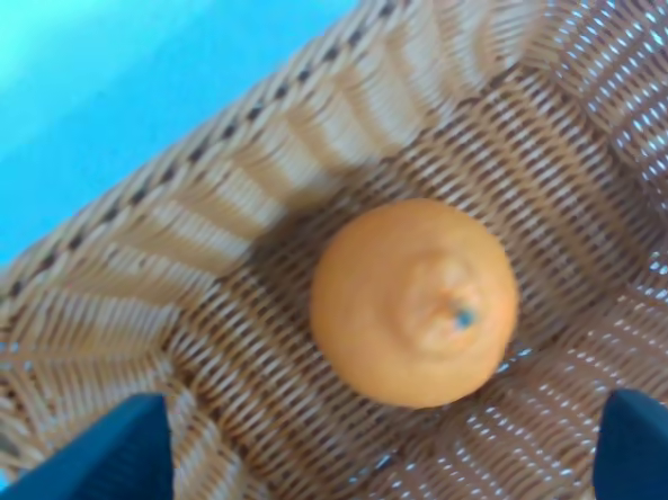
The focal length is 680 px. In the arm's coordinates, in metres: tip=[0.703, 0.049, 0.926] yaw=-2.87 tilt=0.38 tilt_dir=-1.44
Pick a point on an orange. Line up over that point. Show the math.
Orange: at (413, 295)
Where the gripper would land: (356, 348)
Gap right in the image ≈ 0.020 m
Gap up in the image ≈ 0.019 m
Image right, in the arm's axes = (cos(yaw), sin(yaw)) = (cos(-2.87), sin(-2.87)) = (-0.963, -0.268)
Image up, in the arm's axes = (-sin(yaw), cos(yaw)) = (0.268, -0.963)
Move = gap right × image right + gap up × image up = 0.020 × (-0.963, -0.268) + 0.019 × (0.268, -0.963) = (-0.014, -0.024) m
Goal = tip + move = (0.703, 0.049) + (-0.014, -0.024) = (0.689, 0.025) m
Distance to move = √((-0.014)² + (-0.024)²) = 0.028 m
Already lined up (within 0.02 m)? 0.028 ≥ 0.02, so no
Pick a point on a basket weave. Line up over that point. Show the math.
Basket weave: at (559, 118)
Where the gripper would land: (356, 348)
Gap right in the image ≈ 0.097 m
Gap up in the image ≈ 0.095 m
Image right, in the arm's axes = (cos(yaw), sin(yaw)) = (cos(-2.87), sin(-2.87)) = (-0.963, -0.268)
Image up, in the arm's axes = (-sin(yaw), cos(yaw)) = (0.268, -0.963)
Move = gap right × image right + gap up × image up = 0.097 × (-0.963, -0.268) + 0.095 × (0.268, -0.963) = (-0.068, -0.117) m
Goal = tip + move = (0.703, 0.049) + (-0.068, -0.117) = (0.635, -0.068) m
Distance to move = √((-0.068)² + (-0.117)²) = 0.135 m
Already lined up (within 0.02 m)? 0.135 ≥ 0.02, so no
